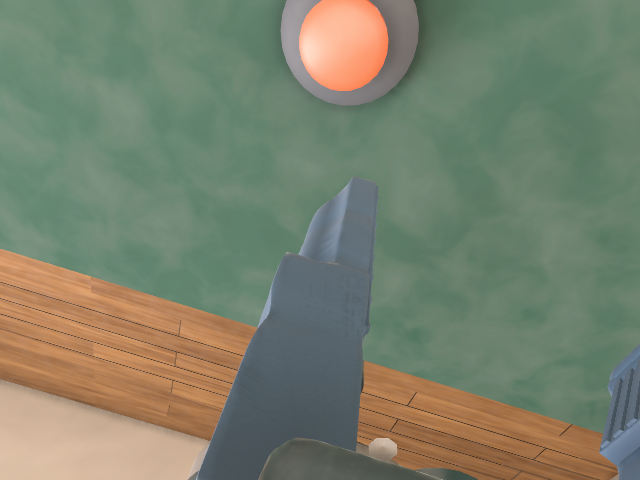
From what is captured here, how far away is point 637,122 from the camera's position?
11.61 inches

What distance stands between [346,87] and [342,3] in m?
0.045

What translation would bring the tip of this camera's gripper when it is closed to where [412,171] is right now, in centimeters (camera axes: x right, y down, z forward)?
(5.7, -4.8, 18.7)

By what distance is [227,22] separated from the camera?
11.69 inches

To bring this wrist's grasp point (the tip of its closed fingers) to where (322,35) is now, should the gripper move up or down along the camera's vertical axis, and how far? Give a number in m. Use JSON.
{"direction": "up", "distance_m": 0.111}

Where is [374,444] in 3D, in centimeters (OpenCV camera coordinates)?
(0.4, 1.6, 3.4)

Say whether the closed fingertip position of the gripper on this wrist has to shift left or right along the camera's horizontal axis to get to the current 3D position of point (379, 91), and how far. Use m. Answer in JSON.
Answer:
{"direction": "right", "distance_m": 0.025}

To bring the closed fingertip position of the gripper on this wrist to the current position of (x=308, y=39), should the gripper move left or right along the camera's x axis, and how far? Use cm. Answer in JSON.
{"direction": "left", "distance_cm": 2.3}

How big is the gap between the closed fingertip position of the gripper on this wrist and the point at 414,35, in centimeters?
18.0

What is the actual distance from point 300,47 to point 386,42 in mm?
50

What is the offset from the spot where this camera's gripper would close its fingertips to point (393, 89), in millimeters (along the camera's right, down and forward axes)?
(36, -101, 156)

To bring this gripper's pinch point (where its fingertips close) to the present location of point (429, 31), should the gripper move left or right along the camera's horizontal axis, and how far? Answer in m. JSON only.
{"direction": "right", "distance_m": 0.056}

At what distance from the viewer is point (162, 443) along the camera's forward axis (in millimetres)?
1892

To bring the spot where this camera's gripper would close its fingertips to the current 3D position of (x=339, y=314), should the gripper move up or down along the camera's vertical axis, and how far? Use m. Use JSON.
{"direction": "down", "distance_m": 0.020}

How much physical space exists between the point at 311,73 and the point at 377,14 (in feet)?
0.162

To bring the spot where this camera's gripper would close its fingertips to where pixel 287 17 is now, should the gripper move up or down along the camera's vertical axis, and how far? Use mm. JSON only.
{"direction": "up", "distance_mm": 137}

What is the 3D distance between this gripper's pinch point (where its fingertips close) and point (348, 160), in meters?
0.198

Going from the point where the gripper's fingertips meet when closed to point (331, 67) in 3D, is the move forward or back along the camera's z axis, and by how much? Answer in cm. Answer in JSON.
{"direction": "forward", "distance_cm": 10.4}

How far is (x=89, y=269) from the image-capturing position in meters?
0.444

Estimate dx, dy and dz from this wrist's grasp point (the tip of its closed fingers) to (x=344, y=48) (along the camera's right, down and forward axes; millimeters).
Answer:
(-2, -105, 97)
